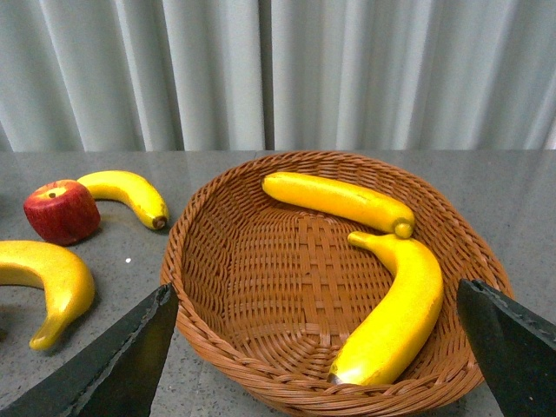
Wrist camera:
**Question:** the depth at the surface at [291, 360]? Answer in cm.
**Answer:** roughly 24.6 centimeters

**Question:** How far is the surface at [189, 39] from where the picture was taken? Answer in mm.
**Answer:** roughly 568 millimeters

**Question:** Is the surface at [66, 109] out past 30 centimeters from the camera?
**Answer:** yes

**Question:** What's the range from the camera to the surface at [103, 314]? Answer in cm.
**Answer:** roughly 30.0 centimeters

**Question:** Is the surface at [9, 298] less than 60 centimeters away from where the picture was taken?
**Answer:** yes

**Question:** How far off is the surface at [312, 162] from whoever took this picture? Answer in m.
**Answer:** roughly 0.438 meters

